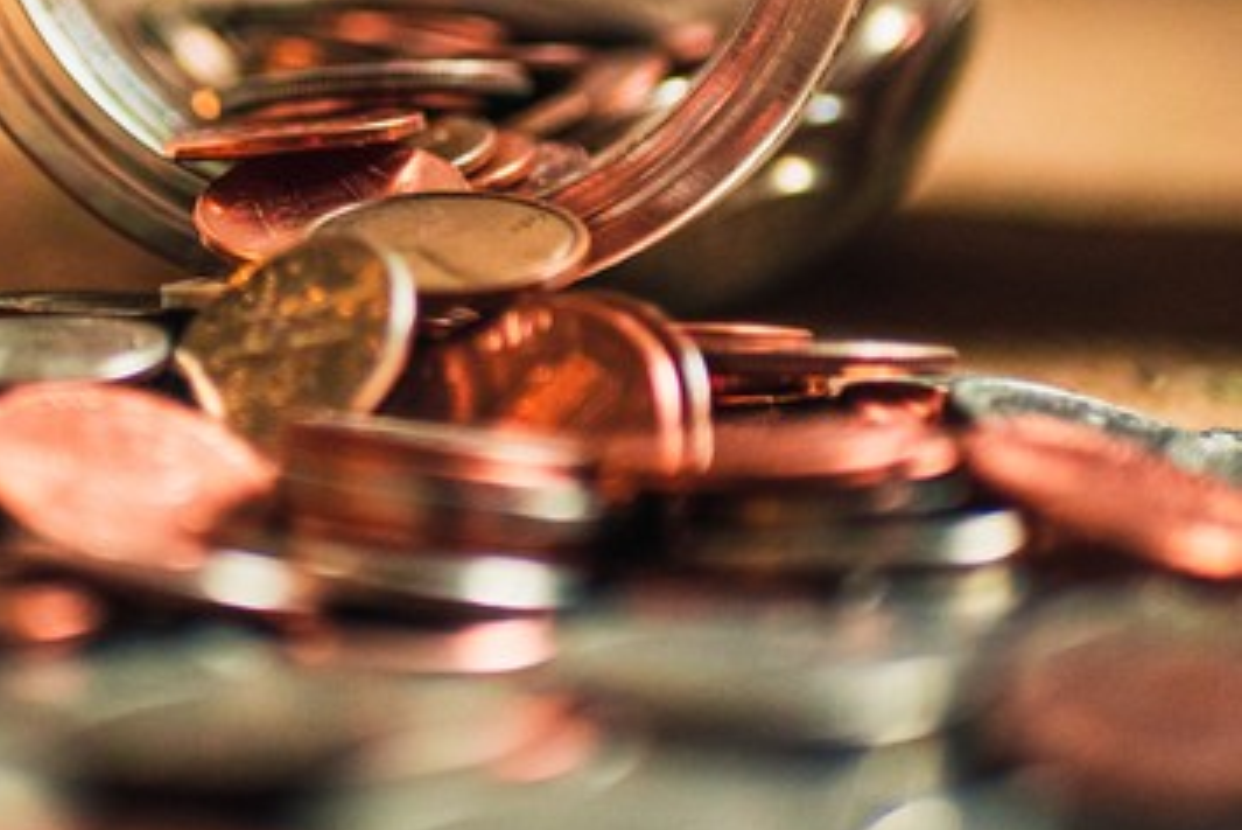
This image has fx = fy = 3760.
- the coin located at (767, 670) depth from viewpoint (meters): 0.21
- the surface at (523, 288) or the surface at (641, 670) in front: surface at (641, 670)
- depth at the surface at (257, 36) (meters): 0.33
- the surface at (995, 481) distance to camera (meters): 0.24
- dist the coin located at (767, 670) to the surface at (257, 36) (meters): 0.13
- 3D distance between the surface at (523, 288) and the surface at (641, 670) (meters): 0.04
